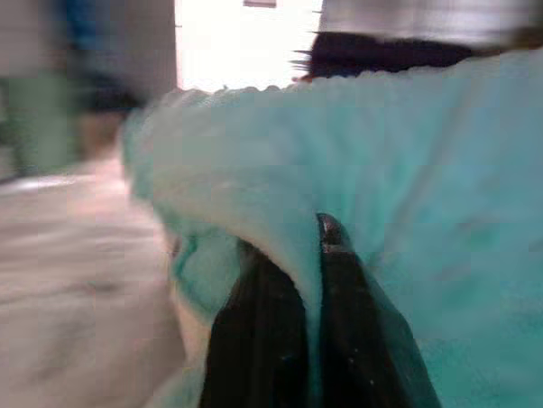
I need to know which is nearer the camera, the surface at (427, 384) or the surface at (220, 279). Reply in plain English. -> The closer one is the surface at (427, 384).
Let me know the depth of the surface at (426, 271). [centimeters] Reply in plain English. -> Close to 9.8 cm.
Compute the depth of the surface at (176, 265) in camera coordinates. [centimeters] Reply in plain English. -> 11.4 cm, roughly.
distance the surface at (426, 271) and the surface at (220, 279)
[centimeters] Reply in plain English. -> 5.5 cm or so.
The surface at (298, 206) is how far from the camera? [centimeters] Reply in plain English. -> I'd say 8.3 cm.
Depth estimate for the surface at (302, 206), please. [centimeters] Reply in plain English. -> 8.4 cm.
Depth to the surface at (326, 227), please. [centimeters] Reply in plain English. -> It's about 7.8 cm away.
